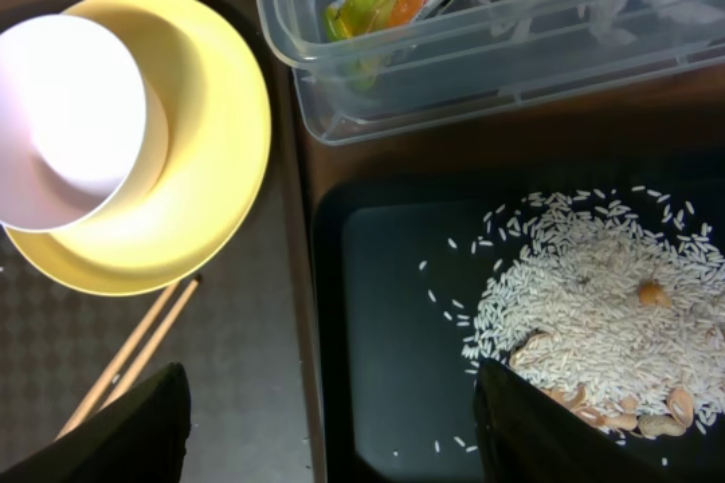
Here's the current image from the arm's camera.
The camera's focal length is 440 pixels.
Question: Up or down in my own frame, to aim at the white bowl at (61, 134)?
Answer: up

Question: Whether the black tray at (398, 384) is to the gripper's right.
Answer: yes

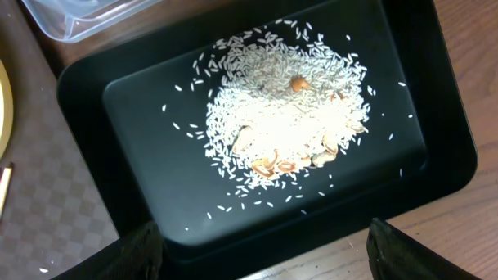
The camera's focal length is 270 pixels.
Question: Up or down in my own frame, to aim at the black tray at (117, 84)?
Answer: up

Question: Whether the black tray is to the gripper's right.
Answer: no

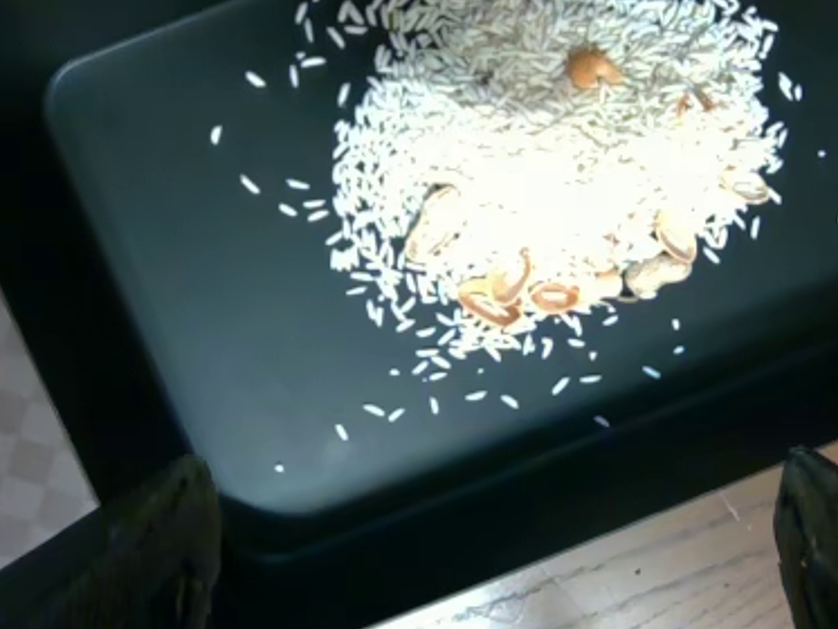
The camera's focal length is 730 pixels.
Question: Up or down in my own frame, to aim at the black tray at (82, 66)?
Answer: up

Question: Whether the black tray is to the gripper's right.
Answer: no

